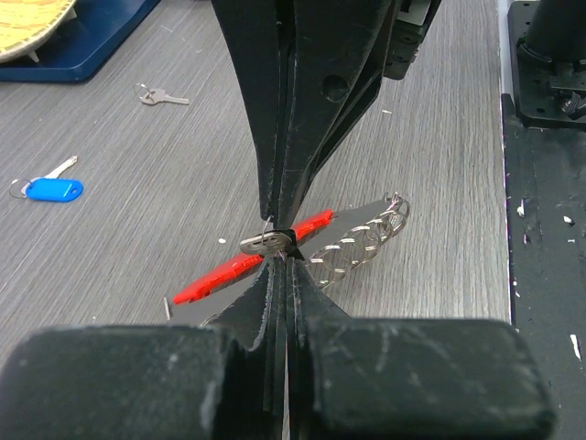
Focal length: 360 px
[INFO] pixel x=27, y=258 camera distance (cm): 26
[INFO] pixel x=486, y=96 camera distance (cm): 32
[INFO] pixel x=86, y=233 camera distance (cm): 27
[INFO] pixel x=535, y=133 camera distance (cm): 29
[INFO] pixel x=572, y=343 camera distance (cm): 20
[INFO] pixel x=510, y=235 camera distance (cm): 24
